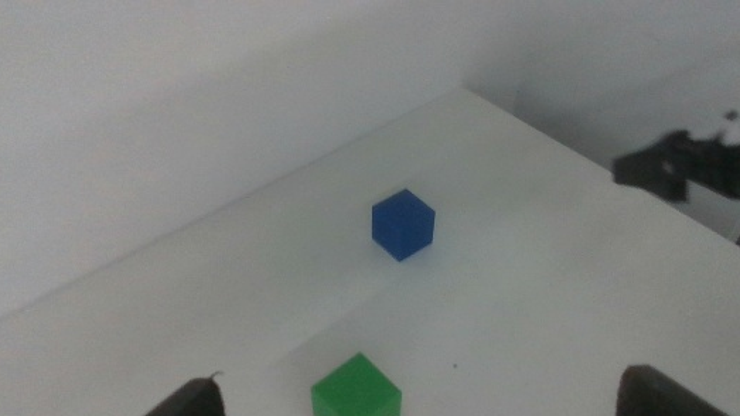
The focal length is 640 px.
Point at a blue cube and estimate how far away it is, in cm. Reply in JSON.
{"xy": [402, 212], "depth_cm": 70.8}
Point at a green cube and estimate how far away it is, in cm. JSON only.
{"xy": [354, 395], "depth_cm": 47.8}
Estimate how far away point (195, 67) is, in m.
0.665
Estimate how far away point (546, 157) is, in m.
0.854
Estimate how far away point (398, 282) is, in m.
0.707
